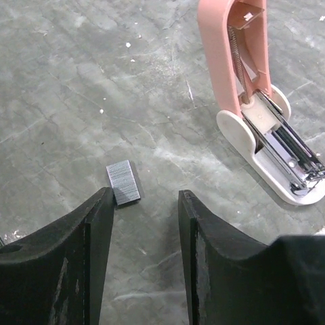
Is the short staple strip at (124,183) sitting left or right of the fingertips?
Left.

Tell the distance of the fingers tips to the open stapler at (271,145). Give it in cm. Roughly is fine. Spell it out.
Seven centimetres.

